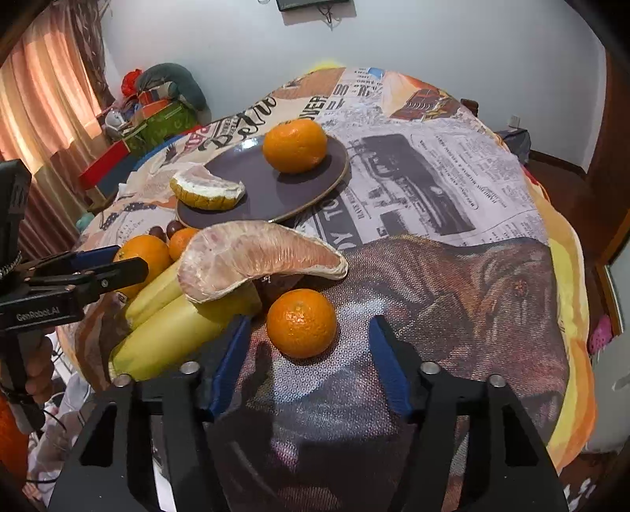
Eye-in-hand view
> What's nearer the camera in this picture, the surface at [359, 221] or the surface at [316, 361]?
It looks like the surface at [316, 361] is nearer.
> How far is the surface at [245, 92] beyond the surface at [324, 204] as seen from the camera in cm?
About 110.2 centimeters further away.
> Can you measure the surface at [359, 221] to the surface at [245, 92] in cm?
Approximately 163.1 centimeters.
